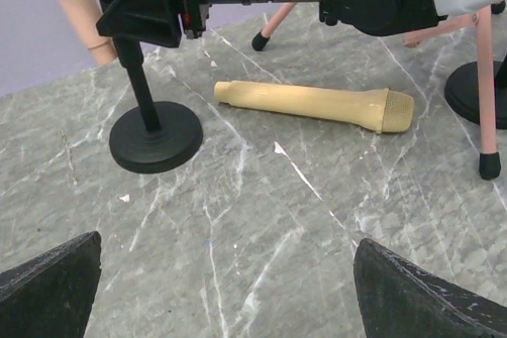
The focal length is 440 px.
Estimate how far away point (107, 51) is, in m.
0.43
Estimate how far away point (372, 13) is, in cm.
30.2
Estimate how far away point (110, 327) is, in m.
0.38
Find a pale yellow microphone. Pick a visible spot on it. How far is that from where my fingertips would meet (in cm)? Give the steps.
Where the fingertips would meet: pixel (226, 244), depth ≈ 14.9 cm
Pale yellow microphone: pixel (312, 105), depth ≈ 50.2 cm
Ahead = object depth − fingertip depth = 50.2 − 14.9 = 35.3 cm
Right of the fingertips ≈ 8.4 cm
Down from the fingertips ≈ -11.9 cm
Straight-line distance = √(ahead² + right² + down²) = √(35.3² + 8.4² + (-11.9)²) = 38.2 cm
